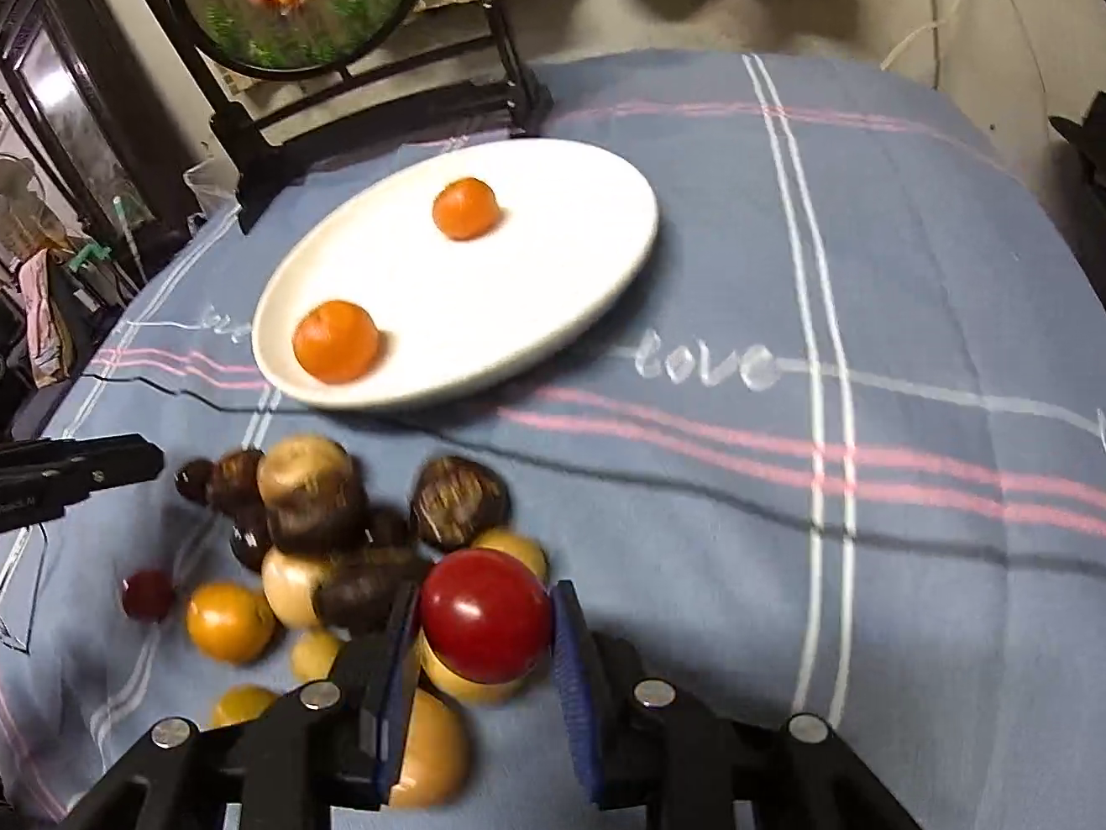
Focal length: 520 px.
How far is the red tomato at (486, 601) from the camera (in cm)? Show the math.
True span: about 3.0 cm
Edge pixels: (486, 549), (486, 683)
Apparent span = 683 - 549 = 134 px
Depth = focal length * true span / apparent span = 520 * 3.0 / 134 = 11.6 cm
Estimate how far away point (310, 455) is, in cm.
22.8
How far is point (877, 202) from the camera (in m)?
0.22
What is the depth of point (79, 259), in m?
1.27
